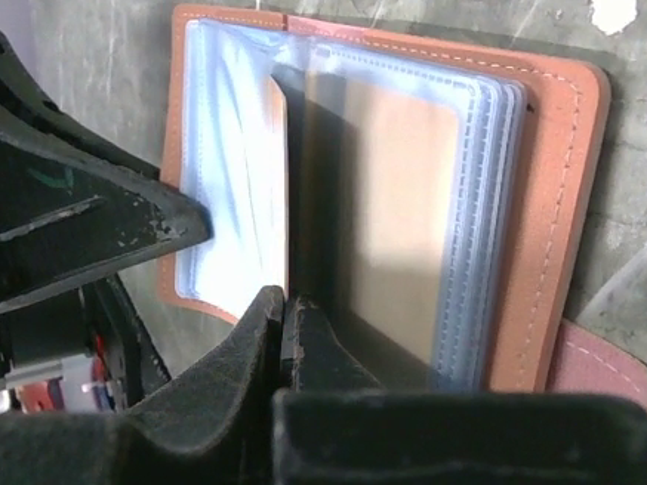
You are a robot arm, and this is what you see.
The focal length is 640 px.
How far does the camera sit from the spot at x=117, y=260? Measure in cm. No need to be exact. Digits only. 21
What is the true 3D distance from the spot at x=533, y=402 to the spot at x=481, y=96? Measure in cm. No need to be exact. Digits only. 8
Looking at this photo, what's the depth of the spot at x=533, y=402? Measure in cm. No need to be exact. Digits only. 3
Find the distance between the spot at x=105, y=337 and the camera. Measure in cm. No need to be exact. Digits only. 43
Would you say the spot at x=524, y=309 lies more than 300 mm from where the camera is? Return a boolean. False
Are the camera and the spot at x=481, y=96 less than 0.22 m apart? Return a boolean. True
